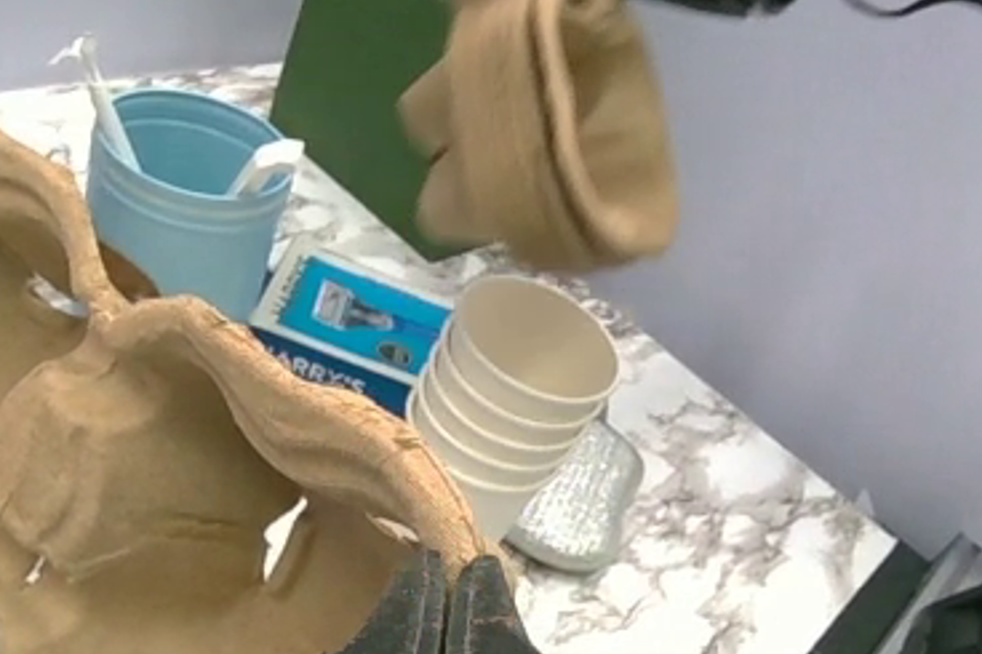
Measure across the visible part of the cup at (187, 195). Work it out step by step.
Real size ≈ 9.9 cm
Endpoints: (88, 162), (275, 225)
Size in the image = sqrt((275 - 88)^2 + (225 - 162)^2) = 197 px
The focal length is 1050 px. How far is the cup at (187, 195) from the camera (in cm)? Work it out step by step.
Depth = focal length * real size / size in the image = 1050 * 9.9 / 197 = 52.8 cm
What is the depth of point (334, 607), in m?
0.18
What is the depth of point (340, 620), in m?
0.18
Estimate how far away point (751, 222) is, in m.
0.84
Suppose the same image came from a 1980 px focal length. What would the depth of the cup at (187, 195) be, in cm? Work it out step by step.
Depth = focal length * real size / size in the image = 1980 * 9.9 / 197 = 99.5 cm
